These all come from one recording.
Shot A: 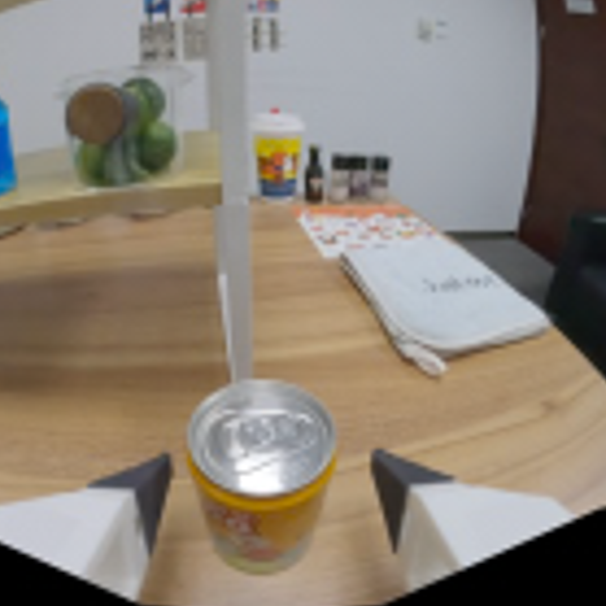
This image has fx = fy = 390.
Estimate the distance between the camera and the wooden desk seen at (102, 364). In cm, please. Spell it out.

twenty-eight centimetres

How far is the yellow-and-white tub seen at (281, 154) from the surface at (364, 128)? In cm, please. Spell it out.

one hundred sixty-two centimetres

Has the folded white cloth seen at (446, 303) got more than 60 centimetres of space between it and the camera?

no

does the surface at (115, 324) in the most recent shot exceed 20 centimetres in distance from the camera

yes

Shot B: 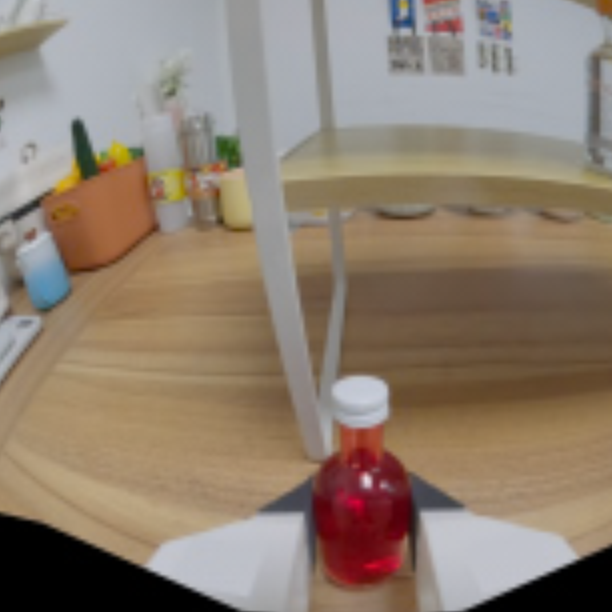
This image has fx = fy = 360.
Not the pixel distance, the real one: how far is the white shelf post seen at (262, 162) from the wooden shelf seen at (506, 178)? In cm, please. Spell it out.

eight centimetres

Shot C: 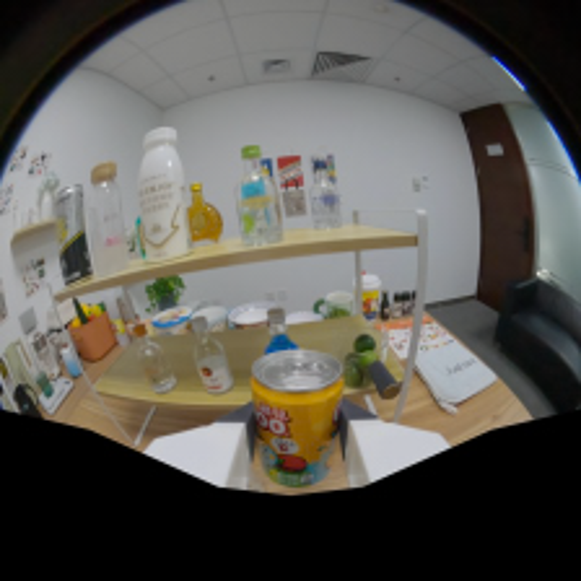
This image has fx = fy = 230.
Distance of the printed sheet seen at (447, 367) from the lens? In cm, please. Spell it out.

forty centimetres

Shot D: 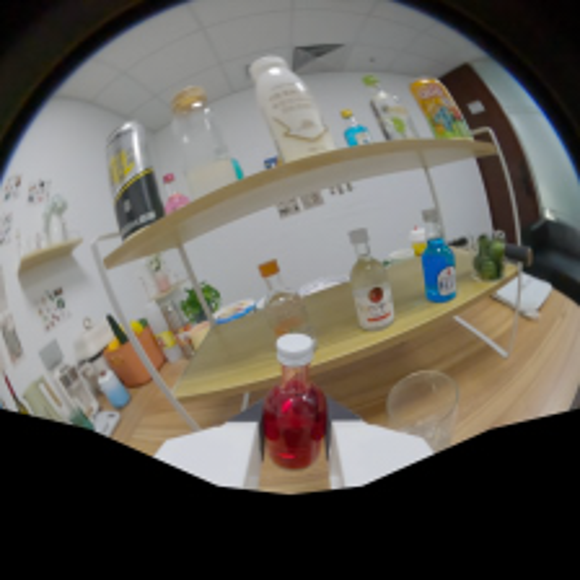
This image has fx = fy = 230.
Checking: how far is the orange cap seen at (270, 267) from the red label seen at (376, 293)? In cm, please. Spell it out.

ten centimetres

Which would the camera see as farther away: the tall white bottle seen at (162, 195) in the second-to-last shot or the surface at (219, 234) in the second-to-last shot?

the surface at (219, 234) in the second-to-last shot

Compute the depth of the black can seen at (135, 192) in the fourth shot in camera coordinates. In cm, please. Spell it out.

sixteen centimetres

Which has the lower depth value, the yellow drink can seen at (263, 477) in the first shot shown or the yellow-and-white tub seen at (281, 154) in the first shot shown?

the yellow drink can

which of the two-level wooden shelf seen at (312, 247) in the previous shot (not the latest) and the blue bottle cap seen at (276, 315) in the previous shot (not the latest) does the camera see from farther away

the blue bottle cap

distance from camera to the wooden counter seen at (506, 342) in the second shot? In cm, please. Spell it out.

twenty-five centimetres

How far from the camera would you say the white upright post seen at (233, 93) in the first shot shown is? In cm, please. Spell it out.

fourteen centimetres

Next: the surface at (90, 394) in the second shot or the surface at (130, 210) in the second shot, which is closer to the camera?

the surface at (90, 394) in the second shot

